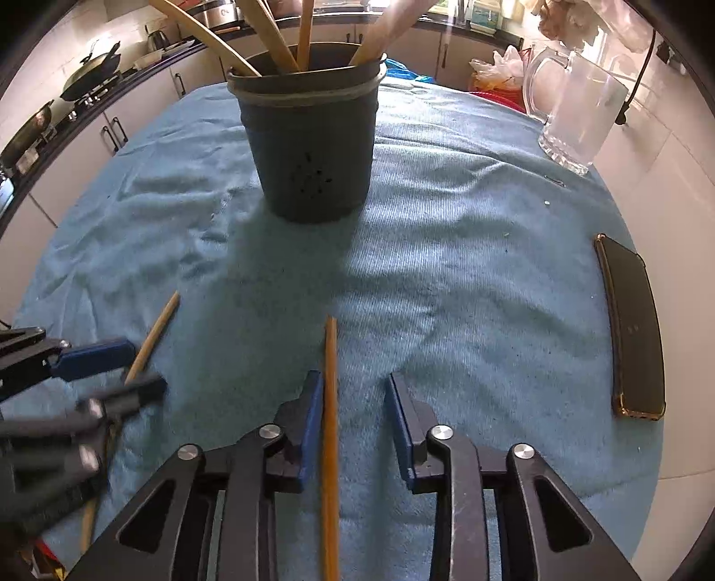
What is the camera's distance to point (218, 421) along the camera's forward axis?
118 millimetres

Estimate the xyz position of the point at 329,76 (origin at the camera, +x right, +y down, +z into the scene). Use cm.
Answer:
(-1.0, -9.6, 8.3)

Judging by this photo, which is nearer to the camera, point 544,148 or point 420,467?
point 420,467

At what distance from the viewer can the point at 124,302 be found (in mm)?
145

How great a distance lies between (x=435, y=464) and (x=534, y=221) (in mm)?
198

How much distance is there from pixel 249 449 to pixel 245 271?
112mm

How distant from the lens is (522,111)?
1.638ft

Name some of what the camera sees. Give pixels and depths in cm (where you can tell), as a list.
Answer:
- blue cloth (469, 250): 16.1 cm
- dark utensil holder (309, 148): 11.7 cm
- clear glass mug (577, 116)
- dark phone (635, 331)

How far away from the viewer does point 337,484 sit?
0.11 metres

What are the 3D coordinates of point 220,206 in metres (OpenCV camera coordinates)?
(-0.098, -0.077, 0.178)

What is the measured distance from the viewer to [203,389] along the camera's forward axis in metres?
0.12

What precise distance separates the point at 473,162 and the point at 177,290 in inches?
10.00

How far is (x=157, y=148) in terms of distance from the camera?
9.31 inches

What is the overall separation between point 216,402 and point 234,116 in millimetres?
319

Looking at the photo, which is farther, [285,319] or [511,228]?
[511,228]

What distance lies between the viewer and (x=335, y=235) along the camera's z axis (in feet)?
0.54

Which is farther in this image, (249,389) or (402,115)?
(402,115)

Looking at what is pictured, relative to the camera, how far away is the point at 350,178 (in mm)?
147
